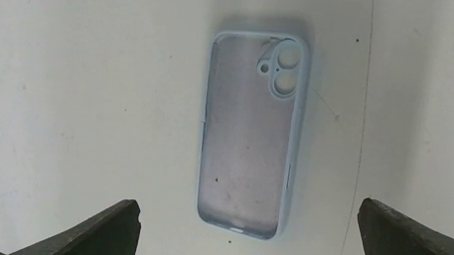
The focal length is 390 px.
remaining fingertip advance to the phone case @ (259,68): 5.9 in
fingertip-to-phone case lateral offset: 0.3 in to the right
